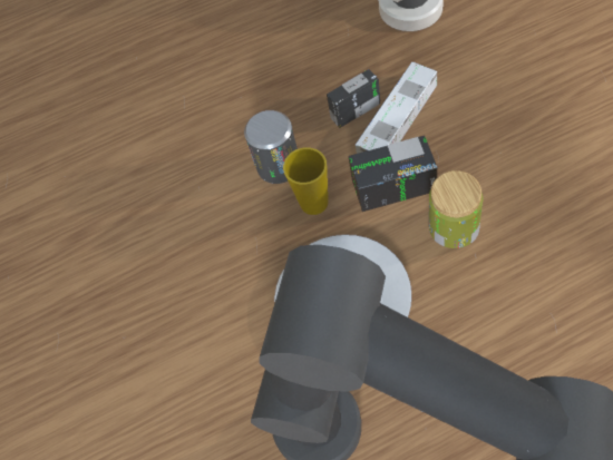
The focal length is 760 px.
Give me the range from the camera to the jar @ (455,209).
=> 106.6 centimetres
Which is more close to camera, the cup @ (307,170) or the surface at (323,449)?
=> The surface at (323,449)
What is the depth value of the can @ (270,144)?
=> 116.3 centimetres
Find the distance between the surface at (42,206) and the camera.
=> 130.0 centimetres
